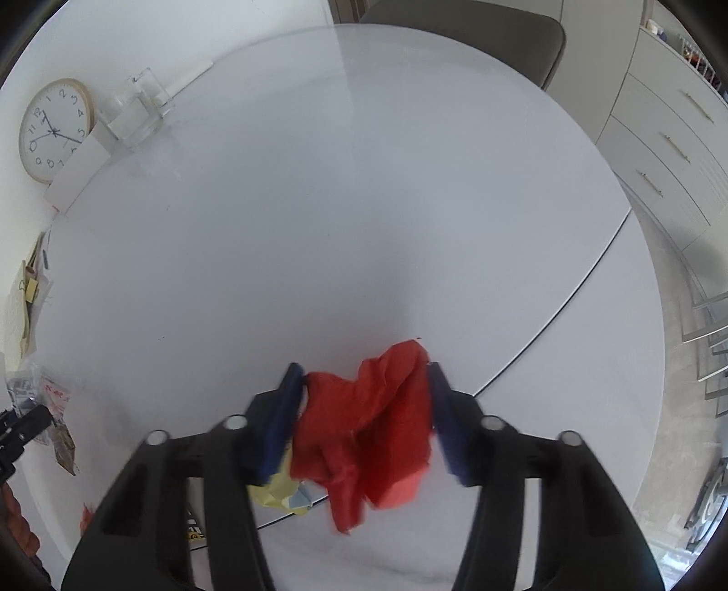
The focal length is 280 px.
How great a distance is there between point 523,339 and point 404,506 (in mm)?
105

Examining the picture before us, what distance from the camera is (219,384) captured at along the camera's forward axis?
0.145 meters

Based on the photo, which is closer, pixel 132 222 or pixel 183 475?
pixel 183 475

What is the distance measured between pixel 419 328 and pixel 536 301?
0.228 ft

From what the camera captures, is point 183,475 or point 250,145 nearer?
point 183,475

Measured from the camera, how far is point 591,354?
0.119 meters

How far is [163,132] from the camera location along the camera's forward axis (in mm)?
297

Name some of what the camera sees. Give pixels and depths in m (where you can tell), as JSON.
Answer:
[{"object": "crumpled red paper", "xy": [377, 431], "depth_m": 0.096}, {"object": "yellow paper", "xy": [280, 495]}]

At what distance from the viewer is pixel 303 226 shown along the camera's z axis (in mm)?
175

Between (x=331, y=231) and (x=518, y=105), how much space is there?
0.763ft

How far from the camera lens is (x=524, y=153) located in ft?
0.569

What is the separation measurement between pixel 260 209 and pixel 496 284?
0.165 meters

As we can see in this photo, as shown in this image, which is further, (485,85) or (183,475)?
(485,85)

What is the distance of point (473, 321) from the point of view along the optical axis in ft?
0.453

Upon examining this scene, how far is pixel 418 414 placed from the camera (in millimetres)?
97

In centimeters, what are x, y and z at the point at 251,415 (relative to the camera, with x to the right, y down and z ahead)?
(-3.7, 3.9, 8.2)

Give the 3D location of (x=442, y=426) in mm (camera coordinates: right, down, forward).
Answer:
(28, 45, 90)

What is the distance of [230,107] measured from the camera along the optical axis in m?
0.270
